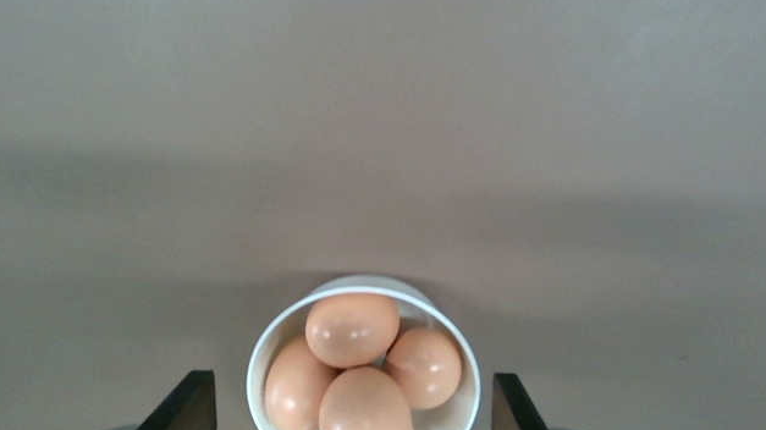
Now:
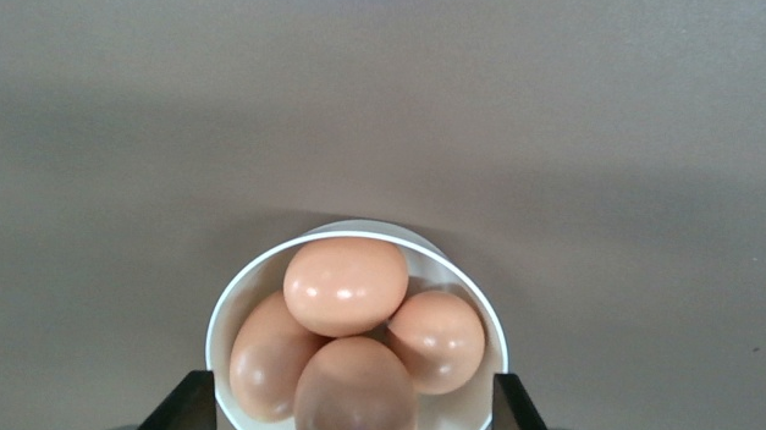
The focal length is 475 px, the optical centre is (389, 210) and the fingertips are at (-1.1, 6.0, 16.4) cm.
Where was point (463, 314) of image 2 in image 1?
[443, 345]
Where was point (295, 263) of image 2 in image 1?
[312, 314]
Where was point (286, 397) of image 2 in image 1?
[311, 418]
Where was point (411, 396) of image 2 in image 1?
[407, 411]
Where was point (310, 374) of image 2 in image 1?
[330, 398]
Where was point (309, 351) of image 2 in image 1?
[327, 381]
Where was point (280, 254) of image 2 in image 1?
[300, 310]
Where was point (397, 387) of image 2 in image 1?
[396, 404]
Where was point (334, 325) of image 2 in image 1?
[345, 359]
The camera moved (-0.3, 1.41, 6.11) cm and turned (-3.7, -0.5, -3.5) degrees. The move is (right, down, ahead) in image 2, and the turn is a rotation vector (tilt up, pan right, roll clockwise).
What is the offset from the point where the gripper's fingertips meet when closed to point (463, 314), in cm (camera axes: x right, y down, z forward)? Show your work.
Match in image 1: (443, 345)
Lens distortion: small
Corrected for the turn = (443, 345) rotated by (3.7, 0.5, 3.5) degrees = (439, 316)
Shift in x = 439 - 463 = -24 px
Pixels from centre = 439 - 389 = 50 px
Depth = (focal length × move right - pixels from centre × move ahead) / shift = (475 × (-0.3) - 50 × 6.11) / (-24) = (-142.5 - 305.5) / (-24) = -448 / (-24) = 18.7 cm
Right of the camera = (x - centre x) × depth / focal length = (463 - 389) × 18.7 / 475 = 2.9 cm
Down from the camera = (y - centre y) × depth / focal length = (314 - 210) × 18.7 / 475 = 4.1 cm
Offset = (right, down, depth) - fingertips = (2.9, 4.1, 18.7) - (-1.1, 6.0, 16.4) = (4.0, -1.9, 2.3) cm
Would the fingertips close on that exact spot? no
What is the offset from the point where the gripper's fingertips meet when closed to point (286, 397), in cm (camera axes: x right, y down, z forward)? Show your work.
Match in image 1: (311, 418)
Lens distortion: small
Corrected for the turn = (311, 418) rotated by (3.7, 0.5, 3.5) degrees = (306, 377)
Shift in x = 306 - 286 = 20 px
Pixels from centre = 306 - 389 = -83 px
Depth = (focal length × move right - pixels from centre × move ahead) / shift = (475 × (-0.3) - (-83) × 6.11) / 20 = (-142.5 - (-507.13)) / 20 = 364.63 / 20 = 18.2 cm
Right of the camera = (x - centre x) × depth / focal length = (286 - 389) × 18.2 / 475 = -3.9 cm
Down from the camera = (y - centre y) × depth / focal length = (397 - 210) × 18.2 / 475 = 7.2 cm
Offset = (right, down, depth) - fingertips = (-3.9, 7.2, 18.2) - (-1.1, 6.0, 16.4) = (-2.8, 1.2, 1.8) cm
Would the fingertips close on that exact spot? no
